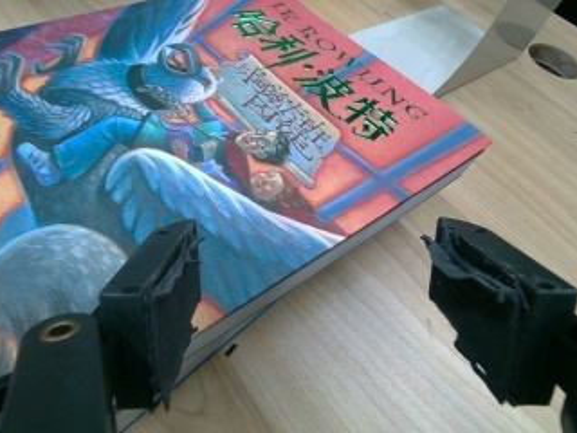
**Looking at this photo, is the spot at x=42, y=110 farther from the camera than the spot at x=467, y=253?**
yes

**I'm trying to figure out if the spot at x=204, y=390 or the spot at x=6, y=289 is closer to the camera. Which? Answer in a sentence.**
Between the spot at x=204, y=390 and the spot at x=6, y=289, the one that comes first in depth is the spot at x=6, y=289.

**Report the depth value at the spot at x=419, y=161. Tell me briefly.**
The scene depth at the spot at x=419, y=161 is 0.161 meters.

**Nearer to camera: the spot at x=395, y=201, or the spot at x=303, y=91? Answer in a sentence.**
Comparing how far the spot at x=395, y=201 and the spot at x=303, y=91 are from the camera, the nearer is the spot at x=395, y=201.

